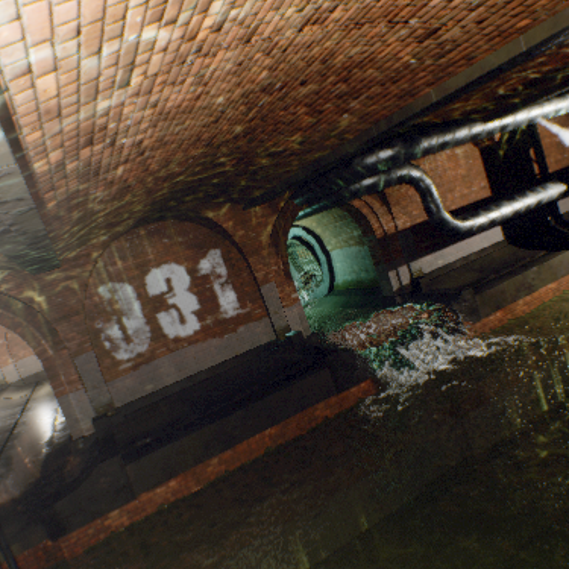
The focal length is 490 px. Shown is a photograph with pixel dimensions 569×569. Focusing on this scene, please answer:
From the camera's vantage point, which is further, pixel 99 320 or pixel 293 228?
pixel 293 228

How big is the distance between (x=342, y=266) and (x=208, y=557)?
11.7m

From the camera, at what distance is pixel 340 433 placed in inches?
471

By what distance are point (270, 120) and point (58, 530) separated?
867 centimetres

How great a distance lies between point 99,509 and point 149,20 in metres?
9.75

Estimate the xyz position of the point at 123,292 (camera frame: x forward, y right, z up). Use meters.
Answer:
(12.27, -4.02, -0.19)

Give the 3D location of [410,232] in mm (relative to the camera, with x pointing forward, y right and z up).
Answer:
(15500, 4051, 1649)

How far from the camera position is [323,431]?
11.2 metres

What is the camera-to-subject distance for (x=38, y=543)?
31.0 feet

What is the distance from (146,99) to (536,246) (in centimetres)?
1642

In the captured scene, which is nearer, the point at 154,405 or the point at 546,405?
the point at 154,405

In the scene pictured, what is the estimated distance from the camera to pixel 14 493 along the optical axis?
11.2 metres

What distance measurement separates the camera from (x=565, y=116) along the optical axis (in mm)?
18772

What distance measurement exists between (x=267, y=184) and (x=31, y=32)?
8203mm

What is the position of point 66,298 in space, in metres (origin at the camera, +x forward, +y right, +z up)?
(11.29, -5.02, -0.32)

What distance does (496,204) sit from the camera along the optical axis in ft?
45.8

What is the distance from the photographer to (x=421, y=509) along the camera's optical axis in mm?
12518

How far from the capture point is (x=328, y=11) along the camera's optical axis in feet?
11.3

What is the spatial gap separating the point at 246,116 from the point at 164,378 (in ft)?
28.7

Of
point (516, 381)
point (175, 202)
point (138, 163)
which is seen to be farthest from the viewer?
point (516, 381)

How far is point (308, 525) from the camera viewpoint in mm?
11535

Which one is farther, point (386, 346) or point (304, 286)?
point (304, 286)

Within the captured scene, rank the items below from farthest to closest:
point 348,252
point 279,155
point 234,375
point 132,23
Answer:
point 348,252, point 234,375, point 279,155, point 132,23
